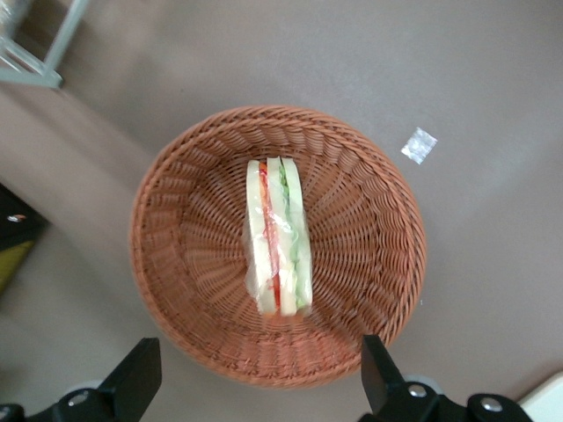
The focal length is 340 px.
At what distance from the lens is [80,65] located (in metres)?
0.355

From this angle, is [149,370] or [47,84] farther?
[47,84]

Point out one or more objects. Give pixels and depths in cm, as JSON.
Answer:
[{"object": "basket", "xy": [176, 220], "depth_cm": 36.5}, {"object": "foil scrap", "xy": [420, 145], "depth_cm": 34.5}, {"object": "sandwich", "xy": [277, 236], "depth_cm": 27.9}]

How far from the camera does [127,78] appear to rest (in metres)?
0.354

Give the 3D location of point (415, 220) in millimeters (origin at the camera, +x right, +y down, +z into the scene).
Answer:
(118, 4, 304)

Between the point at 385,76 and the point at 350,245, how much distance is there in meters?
0.174

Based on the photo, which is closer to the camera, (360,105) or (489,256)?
(360,105)

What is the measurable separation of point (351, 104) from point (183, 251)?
237 millimetres

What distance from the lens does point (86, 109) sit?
14.41 inches

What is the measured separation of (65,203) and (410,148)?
0.391 m

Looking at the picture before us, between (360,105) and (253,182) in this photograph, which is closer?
(253,182)

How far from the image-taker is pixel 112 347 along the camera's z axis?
1.446 ft

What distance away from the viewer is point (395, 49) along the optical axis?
0.325 meters

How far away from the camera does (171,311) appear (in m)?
0.360

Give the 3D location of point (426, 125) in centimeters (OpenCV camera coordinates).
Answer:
(14.2, -9.1, 34.0)

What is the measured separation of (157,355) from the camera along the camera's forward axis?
0.143 m

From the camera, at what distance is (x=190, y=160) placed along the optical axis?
12.81 inches

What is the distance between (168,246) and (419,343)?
30.8 cm
